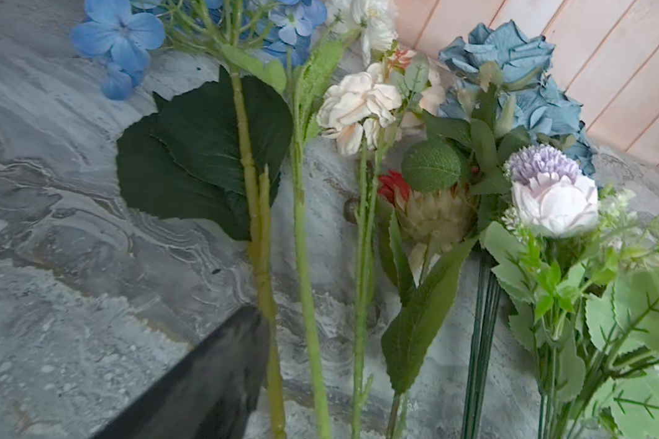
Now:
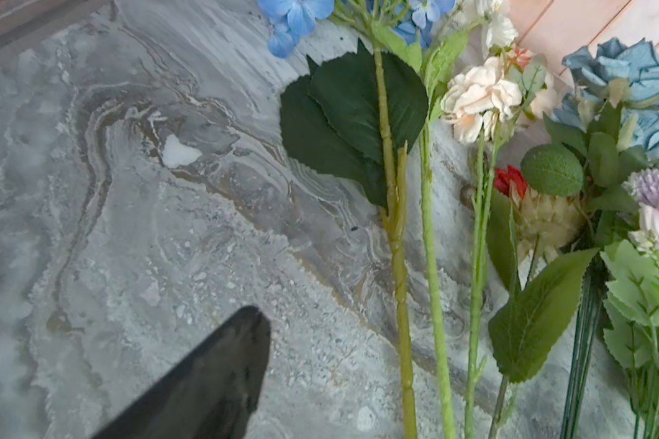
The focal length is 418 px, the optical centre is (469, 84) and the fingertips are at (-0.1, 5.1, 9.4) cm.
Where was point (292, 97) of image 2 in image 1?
[131, 141]
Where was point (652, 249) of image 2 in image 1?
[515, 224]
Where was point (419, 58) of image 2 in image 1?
[282, 76]
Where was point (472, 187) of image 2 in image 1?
[355, 200]
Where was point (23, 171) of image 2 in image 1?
out of view
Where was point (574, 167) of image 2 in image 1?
[450, 159]
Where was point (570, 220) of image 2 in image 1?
[457, 213]
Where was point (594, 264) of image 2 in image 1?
[480, 254]
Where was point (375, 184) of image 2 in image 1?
[240, 218]
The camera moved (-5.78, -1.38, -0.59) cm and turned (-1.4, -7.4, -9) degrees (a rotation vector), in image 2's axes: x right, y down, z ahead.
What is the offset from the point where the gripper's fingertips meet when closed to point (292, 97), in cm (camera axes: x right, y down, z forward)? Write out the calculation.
In image 1: (131, 141)
Lens distortion: small
With the camera's turn undone = (131, 141) rotated by (1.4, 7.4, 9) degrees = (209, 81)
Parallax in x = 209 − 292 = -83 px
Pixels from centre = 209 − 469 = -260 px
Depth = (focal length × move right − pixels from centre × move ahead) ÷ parallax = (418 × (-5.78) − (-260) × (-0.59)) ÷ (-83) = (-2416.04 − 153.4) ÷ (-83) = -2569.44 ÷ (-83) = 31.0 cm
Right of the camera = (x − centre x) × depth ÷ focal length = (292 − 469) × 31.0 ÷ 418 = -13.1 cm
Down from the camera = (y − centre y) × depth ÷ focal length = (97 − 84) × 31.0 ÷ 418 = 1.0 cm
From the fingertips = (right, down, depth) − fingertips = (-13.1, 1.0, 31.0) − (-0.1, 5.1, 9.4) = (-13.0, -4.1, 21.6) cm
Between the fingers? no
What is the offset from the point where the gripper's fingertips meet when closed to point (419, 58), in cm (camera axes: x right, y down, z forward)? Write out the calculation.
In image 1: (282, 76)
Lens distortion: small
With the camera's turn undone = (282, 76) rotated by (1.4, 7.4, 9) degrees = (347, 43)
Parallax in x = 347 − 419 = -72 px
Pixels from centre = 347 − 469 = -122 px
Depth = (focal length × move right − pixels from centre × move ahead) ÷ parallax = (418 × (-5.78) − (-122) × (-0.59)) ÷ (-72) = (-2416.04 − 71.98) ÷ (-72) = -2488.02 ÷ (-72) = 34.6 cm
Right of the camera ≈ -4.1 cm
Down from the camera ≈ -2.0 cm
From the fingertips = (right, down, depth) − fingertips = (-4.1, -2.0, 34.6) − (-0.1, 5.1, 9.4) = (-4.0, -7.1, 25.2) cm
Between the fingers? no
